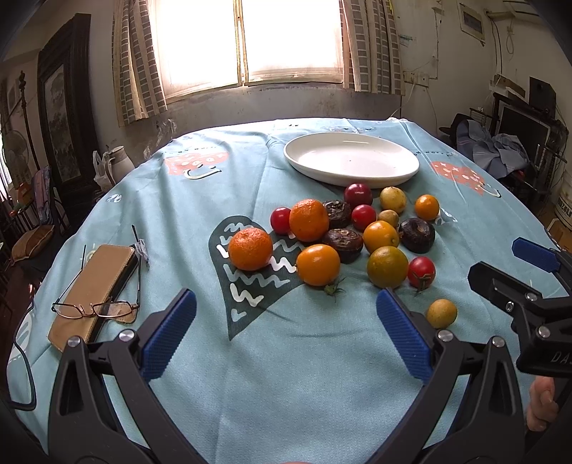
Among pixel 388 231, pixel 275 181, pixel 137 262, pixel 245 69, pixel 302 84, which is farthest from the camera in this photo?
pixel 302 84

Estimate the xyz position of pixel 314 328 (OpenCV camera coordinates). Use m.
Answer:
(0.023, 0.082, 0.162)

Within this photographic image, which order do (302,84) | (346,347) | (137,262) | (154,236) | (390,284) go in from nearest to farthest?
(346,347) → (390,284) → (137,262) → (154,236) → (302,84)

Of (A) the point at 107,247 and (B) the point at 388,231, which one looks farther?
(A) the point at 107,247

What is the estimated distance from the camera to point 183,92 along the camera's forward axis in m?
1.016

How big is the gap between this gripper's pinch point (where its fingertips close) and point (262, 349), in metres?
0.066

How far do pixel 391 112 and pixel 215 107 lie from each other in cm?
103.7

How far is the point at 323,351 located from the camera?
0.145 m

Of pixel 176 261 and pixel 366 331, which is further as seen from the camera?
pixel 176 261

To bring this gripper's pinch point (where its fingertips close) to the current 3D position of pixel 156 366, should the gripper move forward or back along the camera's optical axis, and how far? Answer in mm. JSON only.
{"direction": "back", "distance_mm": 69}

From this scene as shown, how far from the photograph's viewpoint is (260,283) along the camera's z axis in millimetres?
202

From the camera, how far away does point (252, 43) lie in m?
0.877

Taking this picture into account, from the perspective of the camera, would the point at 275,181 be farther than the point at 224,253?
Yes

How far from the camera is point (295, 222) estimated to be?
230 millimetres

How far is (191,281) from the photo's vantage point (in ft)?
0.663

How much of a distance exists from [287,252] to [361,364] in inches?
5.39

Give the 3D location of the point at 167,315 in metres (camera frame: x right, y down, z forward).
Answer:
(-0.051, 0.039, 0.079)

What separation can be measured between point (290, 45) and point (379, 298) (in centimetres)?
129.9

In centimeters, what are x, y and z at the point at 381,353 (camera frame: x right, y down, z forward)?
(7.3, 9.7, 13.5)

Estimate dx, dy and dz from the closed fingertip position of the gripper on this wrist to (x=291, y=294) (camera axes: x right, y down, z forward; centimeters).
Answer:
(0.6, 2.6, 5.9)

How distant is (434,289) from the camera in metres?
0.172

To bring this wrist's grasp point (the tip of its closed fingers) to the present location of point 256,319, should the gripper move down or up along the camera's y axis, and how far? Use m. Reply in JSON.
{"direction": "down", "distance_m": 0.044}

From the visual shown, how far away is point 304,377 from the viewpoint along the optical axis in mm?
129

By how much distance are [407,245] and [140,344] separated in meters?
0.250

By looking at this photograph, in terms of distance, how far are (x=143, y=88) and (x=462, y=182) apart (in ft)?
4.688

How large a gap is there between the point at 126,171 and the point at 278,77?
36.17 inches

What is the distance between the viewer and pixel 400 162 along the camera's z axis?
0.389 meters
